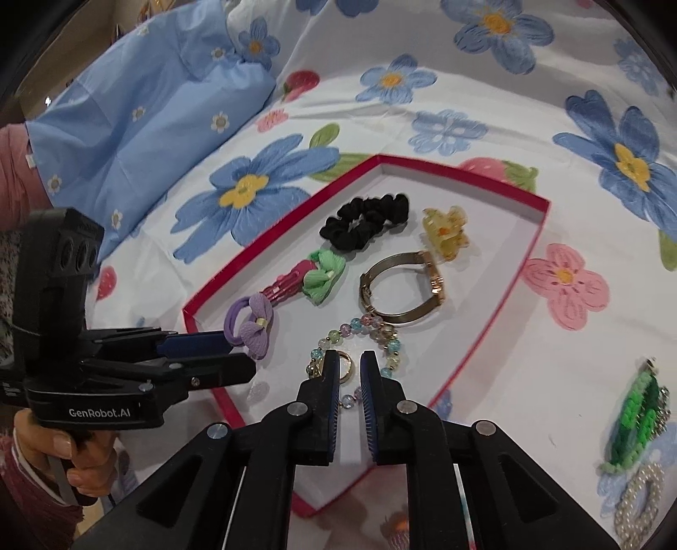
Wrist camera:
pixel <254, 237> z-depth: 27.3 centimetres
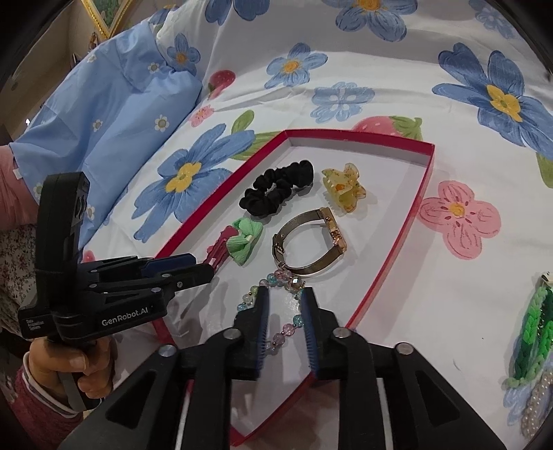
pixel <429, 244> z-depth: 13.4 centimetres
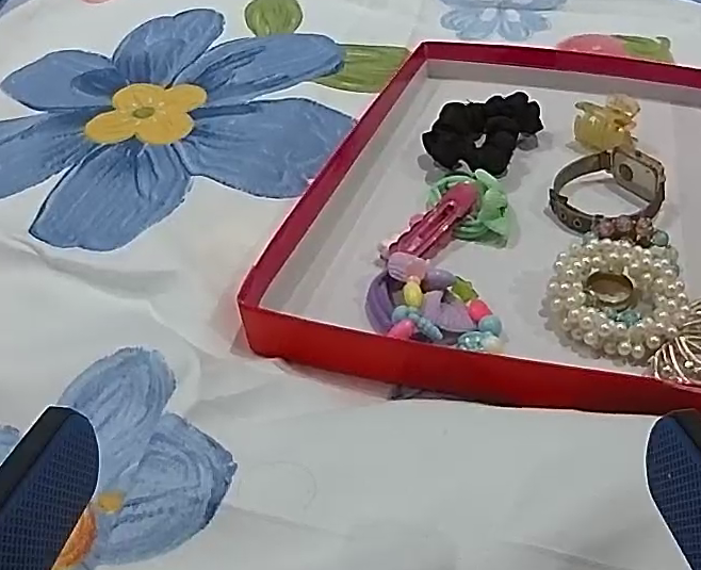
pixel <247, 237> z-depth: 31.6 centimetres
